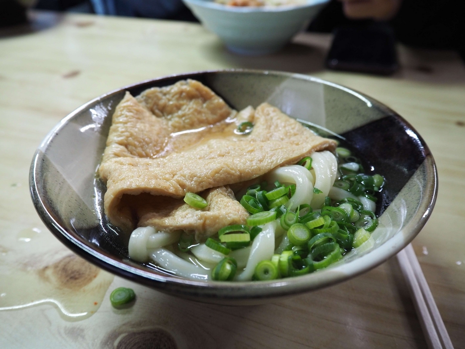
In the real world, the longest dimension of the chopped green onion at pixel (324, 255) is about 0.7 in.
A ruler laid along the bowl rim at pixel (235, 286) would read about 6.6 in.
The straight-line distance between the bowl rim at pixel (235, 286) and the chopped green onion at pixel (324, 255) is 2.6 in.
